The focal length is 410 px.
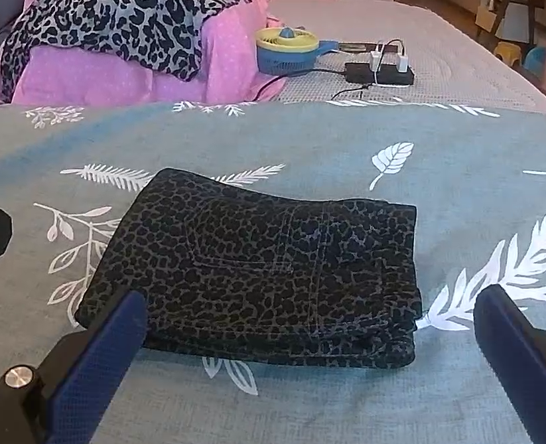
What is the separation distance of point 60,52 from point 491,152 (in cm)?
98.1

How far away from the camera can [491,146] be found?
545 mm

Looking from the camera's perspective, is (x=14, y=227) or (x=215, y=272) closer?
(x=215, y=272)

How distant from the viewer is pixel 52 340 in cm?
34.0

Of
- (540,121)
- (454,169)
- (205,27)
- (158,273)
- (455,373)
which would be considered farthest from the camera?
(205,27)

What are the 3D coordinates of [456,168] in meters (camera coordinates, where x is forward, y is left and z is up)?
(0.516, -0.251, 0.069)

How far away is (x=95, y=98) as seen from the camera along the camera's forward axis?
0.918 meters

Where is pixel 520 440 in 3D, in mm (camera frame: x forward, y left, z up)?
(252, -194, -186)

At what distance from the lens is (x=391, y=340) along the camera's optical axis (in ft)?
1.051

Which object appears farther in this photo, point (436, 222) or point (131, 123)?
point (131, 123)

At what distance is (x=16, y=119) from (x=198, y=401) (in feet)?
1.925

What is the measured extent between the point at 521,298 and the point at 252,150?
0.390 m

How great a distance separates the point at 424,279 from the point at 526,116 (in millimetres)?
426

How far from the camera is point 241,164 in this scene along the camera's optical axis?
54.2 cm

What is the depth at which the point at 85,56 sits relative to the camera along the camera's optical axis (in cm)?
87.5

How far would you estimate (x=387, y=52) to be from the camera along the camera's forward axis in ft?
3.897

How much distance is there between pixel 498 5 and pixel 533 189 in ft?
10.512

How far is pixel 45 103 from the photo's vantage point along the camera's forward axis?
896mm

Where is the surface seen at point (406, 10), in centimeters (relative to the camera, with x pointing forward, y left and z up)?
(212.0, -79.4, 126.4)

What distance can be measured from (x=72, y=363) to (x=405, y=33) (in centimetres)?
195.9

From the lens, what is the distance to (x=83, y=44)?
867 mm

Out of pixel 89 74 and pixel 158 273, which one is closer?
pixel 158 273

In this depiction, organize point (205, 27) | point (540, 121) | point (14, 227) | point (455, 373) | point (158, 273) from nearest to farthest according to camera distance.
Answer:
1. point (455, 373)
2. point (158, 273)
3. point (14, 227)
4. point (540, 121)
5. point (205, 27)
